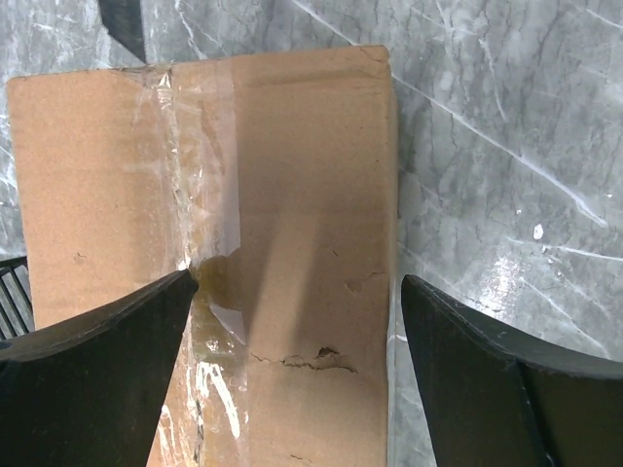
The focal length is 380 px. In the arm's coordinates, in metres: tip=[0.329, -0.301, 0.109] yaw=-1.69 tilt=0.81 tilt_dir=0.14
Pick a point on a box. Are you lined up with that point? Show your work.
Box: pixel (141, 162)
Going straight down, the gripper lands at: (295, 281)
Gap right in the picture ≈ -0.061 m
Gap up in the picture ≈ 0.046 m
Picture right, in the arm's axes = (cos(yaw), sin(yaw)) = (cos(-1.69), sin(-1.69)) = (-0.119, -0.993)
Picture up, in the arm's axes = (-sin(yaw), cos(yaw)) = (0.993, -0.119)
Move = gap right × picture right + gap up × picture up = -0.061 × (-0.119, -0.993) + 0.046 × (0.993, -0.119) = (0.053, 0.055) m
Goal = tip + move = (0.329, -0.301) + (0.053, 0.055) = (0.382, -0.246) m
Length of the move = √(0.053² + 0.055²) = 0.076 m
Lined up (within 0.02 m)? 0.076 ≥ 0.02, so no
